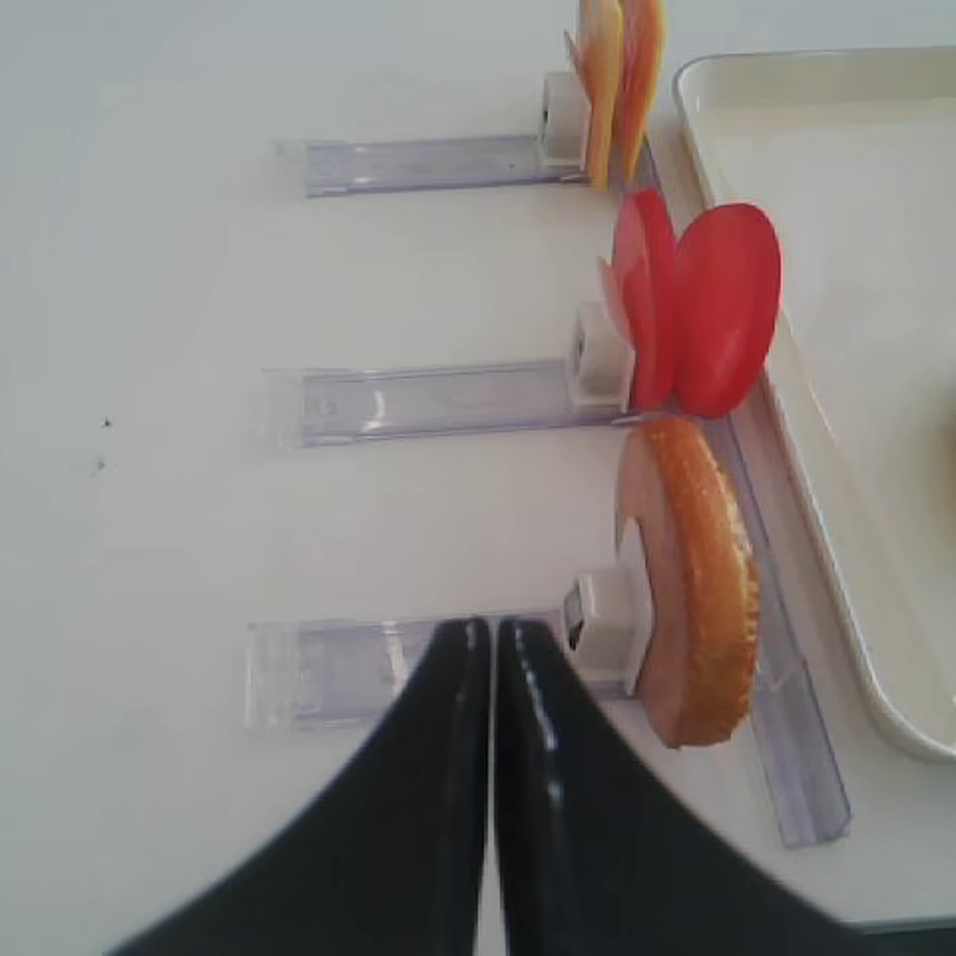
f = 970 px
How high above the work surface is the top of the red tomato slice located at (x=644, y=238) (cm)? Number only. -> 8.2
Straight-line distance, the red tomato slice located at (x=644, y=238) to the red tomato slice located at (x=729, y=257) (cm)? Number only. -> 3.1
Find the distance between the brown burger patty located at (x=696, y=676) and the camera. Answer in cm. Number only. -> 25.1
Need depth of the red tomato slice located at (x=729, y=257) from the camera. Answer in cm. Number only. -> 34.1
